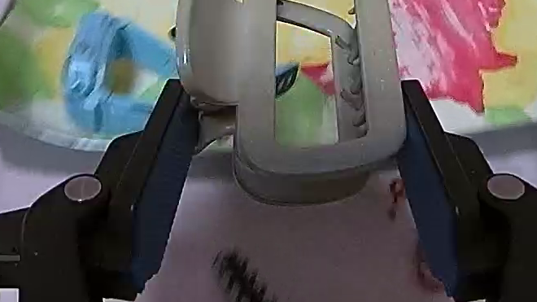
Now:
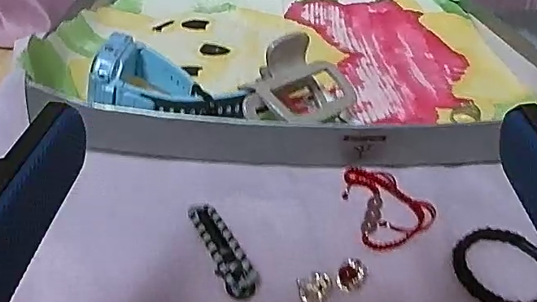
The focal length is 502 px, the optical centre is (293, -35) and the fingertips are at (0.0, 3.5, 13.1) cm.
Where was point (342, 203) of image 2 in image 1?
[390, 225]
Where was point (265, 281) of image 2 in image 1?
out of view
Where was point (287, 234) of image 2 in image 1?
[331, 274]
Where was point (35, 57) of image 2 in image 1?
out of view
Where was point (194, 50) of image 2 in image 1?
out of view
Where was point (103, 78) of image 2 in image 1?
[81, 90]
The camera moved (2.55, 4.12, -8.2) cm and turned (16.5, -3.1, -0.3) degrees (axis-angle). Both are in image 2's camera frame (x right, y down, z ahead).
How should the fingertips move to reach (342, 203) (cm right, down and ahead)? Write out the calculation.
Match in image 1: (390, 225)
Lens distortion: large, but it mostly cancels out here
Corrected for the turn = (390, 225) rotated by (-16.5, 3.1, 0.3) degrees = (443, 455)
Disparity in y = 455 - 203 = 252 px
Pixels from centre = 455 - (-35) = 490 px
Depth = (focal length * move down - pixels from centre * move ahead) / disparity = (502 * 4.12 - 490 * (-8.2)) / 252 = (2068.24 - (-4018)) / 252 = 6086.24 / 252 = 24.2 cm
Right of the camera: about 2.6 cm
Down from the camera: about 12.6 cm
From the fingertips = (right, down, depth) - fingertips = (2.6, 12.6, 24.2) - (0.0, 3.5, 13.1) = (2.6, 9.1, 11.1) cm
Between the fingers? no
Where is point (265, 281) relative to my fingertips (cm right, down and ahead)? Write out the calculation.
Match in image 1: out of view, so can't triangulate
Depth: about 18.0 cm
Right of the camera: about -1.2 cm
Down from the camera: about 13.2 cm
From the fingertips = (right, down, depth) - fingertips = (-1.2, 13.2, 18.0) - (0.0, 3.5, 13.1) = (-1.2, 9.7, 4.9) cm
Between the fingers? no
